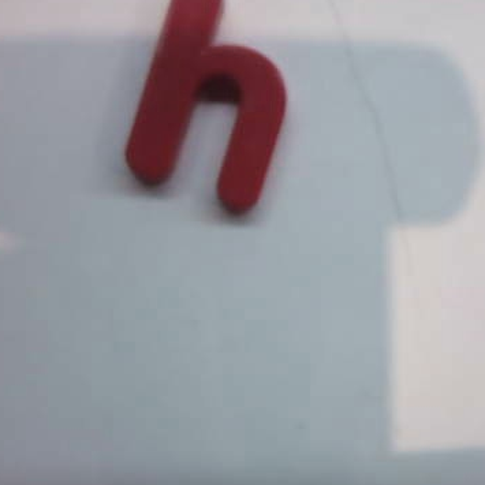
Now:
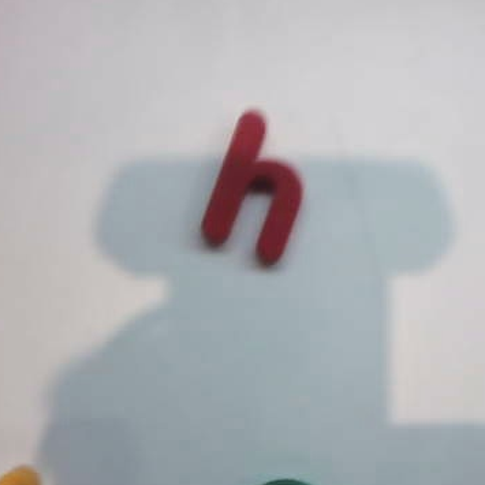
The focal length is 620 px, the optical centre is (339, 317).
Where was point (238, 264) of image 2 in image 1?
[189, 212]
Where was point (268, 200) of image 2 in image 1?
[232, 112]
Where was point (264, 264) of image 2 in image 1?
[230, 213]
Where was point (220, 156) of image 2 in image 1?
[152, 39]
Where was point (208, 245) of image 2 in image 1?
[139, 182]
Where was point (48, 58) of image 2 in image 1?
out of view
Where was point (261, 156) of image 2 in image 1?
[217, 40]
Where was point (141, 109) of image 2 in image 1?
out of view
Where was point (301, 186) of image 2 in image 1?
[282, 90]
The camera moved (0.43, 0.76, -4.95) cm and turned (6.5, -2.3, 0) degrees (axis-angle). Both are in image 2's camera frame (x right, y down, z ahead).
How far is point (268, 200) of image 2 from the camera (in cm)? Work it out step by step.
Same point in image 1: (232, 112)
Lens distortion: small
Corrected for the turn = (232, 112) rotated by (-6.5, 2.3, 0) degrees = (260, 188)
Parallax in y = 188 - 200 = -12 px
Pixels from centre = 188 - 317 = -129 px
Depth = (focal length × move down - pixels from centre × move ahead) / parallax = (620 × 0.76 - (-129) × (-4.95)) / (-12) = (471.2 - 638.55) / (-12) = -167.35 / (-12) = 13.9 cm
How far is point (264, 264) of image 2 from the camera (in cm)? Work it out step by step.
Same point in image 1: (230, 213)
Lens distortion: small
Corrected for the turn = (230, 213) rotated by (-6.5, 2.3, 0) degrees = (257, 285)
Parallax in y = 285 - 264 = 21 px
Pixels from centre = 285 - 317 = -32 px
Depth = (focal length × move down - pixels from centre × move ahead) / parallax = (620 × 0.76 - (-32) × (-4.95)) / 21 = (471.2 - 158.4) / 21 = 312.8 / 21 = 14.9 cm
